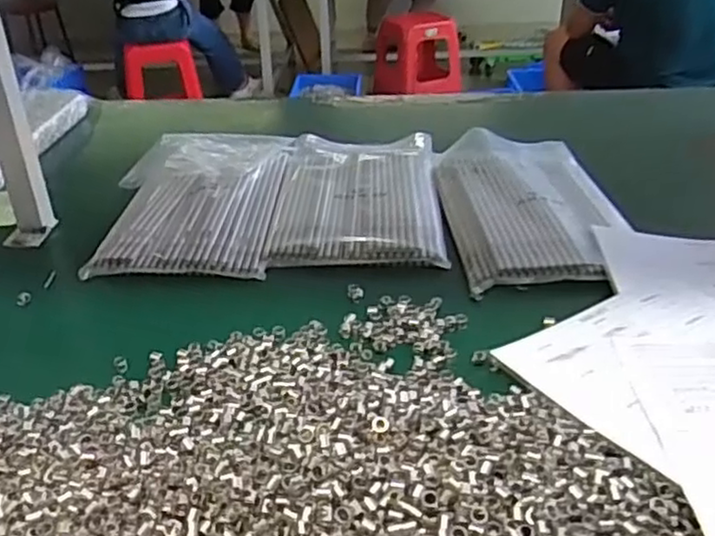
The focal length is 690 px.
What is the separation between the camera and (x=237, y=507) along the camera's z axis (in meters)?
0.414

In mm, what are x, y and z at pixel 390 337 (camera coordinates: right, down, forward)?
(28, 59, 590)

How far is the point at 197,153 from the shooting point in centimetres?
89.4

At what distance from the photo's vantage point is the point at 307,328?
0.600 metres

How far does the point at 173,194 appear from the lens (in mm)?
799

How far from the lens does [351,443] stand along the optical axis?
0.454m

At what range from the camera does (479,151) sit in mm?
898

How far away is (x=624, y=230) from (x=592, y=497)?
385 millimetres

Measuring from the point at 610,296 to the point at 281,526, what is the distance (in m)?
0.371

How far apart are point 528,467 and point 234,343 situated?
0.866 ft

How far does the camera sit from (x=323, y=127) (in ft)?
3.715

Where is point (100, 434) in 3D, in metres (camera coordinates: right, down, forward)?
(-0.181, 0.117, 0.482)

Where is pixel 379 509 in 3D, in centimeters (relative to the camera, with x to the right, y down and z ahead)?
(1.3, 14.5, 41.7)

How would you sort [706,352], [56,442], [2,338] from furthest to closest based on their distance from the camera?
[2,338], [706,352], [56,442]

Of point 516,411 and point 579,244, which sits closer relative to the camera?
point 516,411

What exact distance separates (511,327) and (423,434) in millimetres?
174

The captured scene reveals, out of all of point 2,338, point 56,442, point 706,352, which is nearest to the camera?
point 56,442

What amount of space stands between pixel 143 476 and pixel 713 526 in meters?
0.338

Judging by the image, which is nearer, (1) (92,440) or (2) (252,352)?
(1) (92,440)

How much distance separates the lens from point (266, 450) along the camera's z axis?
453mm

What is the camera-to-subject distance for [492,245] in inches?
27.54

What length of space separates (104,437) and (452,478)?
0.241 meters

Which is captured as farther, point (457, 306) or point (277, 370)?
point (457, 306)
